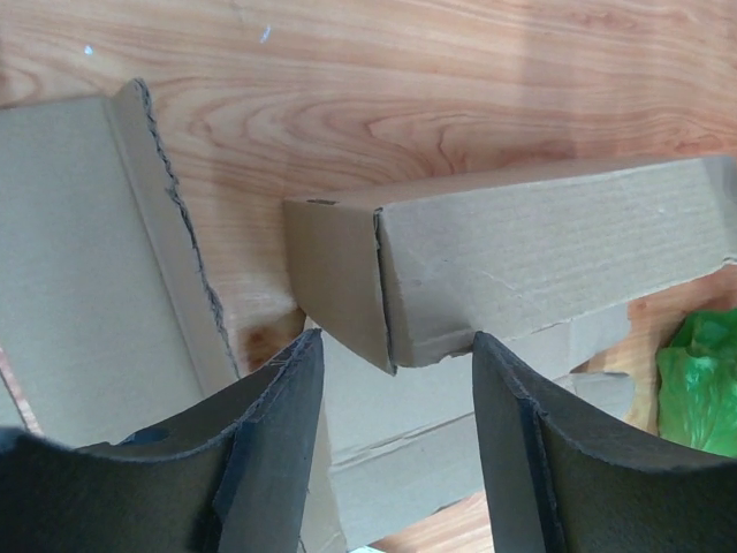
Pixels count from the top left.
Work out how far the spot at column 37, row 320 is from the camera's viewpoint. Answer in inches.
7.6 in
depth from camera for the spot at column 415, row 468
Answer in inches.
11.3 in
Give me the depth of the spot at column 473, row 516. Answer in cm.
31.8 cm
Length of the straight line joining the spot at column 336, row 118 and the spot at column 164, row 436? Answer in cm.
17.8 cm
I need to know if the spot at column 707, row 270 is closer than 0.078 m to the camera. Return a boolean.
False
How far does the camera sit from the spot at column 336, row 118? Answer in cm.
22.5 cm
